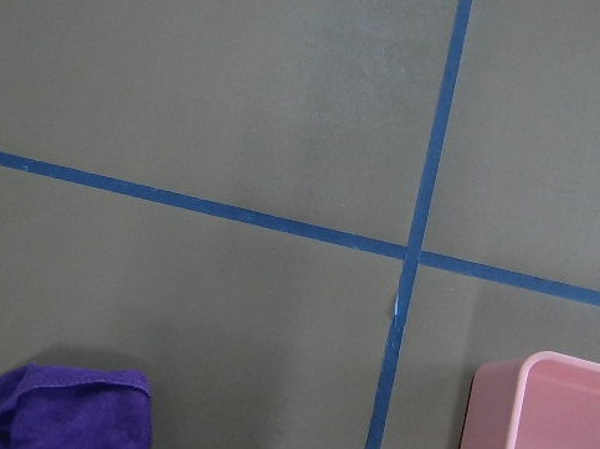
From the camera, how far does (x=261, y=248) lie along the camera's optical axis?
413mm

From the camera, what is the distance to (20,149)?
424 millimetres

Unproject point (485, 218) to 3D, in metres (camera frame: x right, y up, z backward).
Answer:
(0.133, 0.004, -0.419)

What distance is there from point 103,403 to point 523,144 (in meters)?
0.35

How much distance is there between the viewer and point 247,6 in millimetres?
449

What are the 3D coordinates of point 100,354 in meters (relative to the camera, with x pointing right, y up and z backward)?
(-0.139, -0.091, -0.397)

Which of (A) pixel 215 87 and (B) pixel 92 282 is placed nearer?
(B) pixel 92 282

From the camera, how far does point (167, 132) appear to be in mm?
428

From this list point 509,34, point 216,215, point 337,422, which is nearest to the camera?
point 337,422

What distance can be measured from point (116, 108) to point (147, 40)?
0.197 feet

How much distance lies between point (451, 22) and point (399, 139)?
104mm

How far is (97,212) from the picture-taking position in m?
0.42

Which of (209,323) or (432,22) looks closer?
(209,323)

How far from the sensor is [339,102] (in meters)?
0.43

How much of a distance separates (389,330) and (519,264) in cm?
10.5

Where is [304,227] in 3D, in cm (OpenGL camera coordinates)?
(0.3, -0.2, -41.6)

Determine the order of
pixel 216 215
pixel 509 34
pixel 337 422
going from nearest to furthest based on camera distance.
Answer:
pixel 337 422 < pixel 216 215 < pixel 509 34

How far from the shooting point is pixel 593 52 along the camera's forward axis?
44.5 centimetres

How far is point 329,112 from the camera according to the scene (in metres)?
0.43

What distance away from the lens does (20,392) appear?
355mm

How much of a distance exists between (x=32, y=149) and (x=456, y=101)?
32.0 cm

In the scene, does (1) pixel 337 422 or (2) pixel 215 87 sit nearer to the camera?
(1) pixel 337 422

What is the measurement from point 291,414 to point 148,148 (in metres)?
0.22
